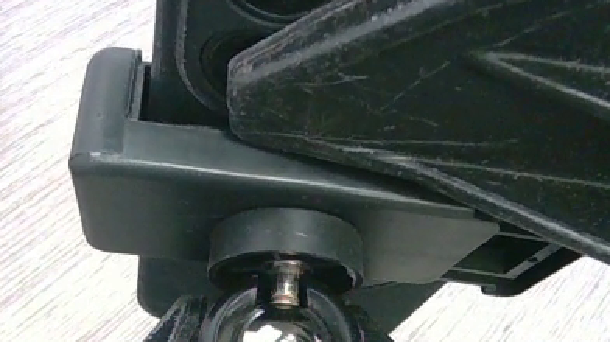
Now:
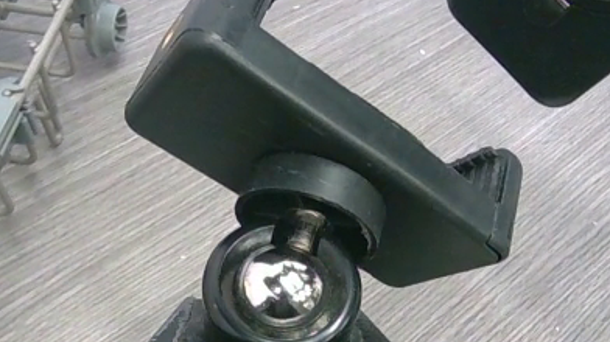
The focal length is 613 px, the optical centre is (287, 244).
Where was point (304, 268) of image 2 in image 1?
moved
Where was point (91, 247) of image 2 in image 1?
out of view
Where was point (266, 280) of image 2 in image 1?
moved
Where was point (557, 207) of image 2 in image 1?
hidden
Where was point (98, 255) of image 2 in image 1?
out of view
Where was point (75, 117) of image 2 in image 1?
out of view
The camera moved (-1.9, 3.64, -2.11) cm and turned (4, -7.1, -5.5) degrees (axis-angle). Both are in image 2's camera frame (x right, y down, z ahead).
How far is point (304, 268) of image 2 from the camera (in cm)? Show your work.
Same point in image 1: it moved, so can't triangulate
Depth ≈ 10.2 cm
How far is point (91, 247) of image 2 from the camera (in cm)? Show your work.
Same point in image 1: out of view, so can't triangulate
Depth ≈ 30.1 cm
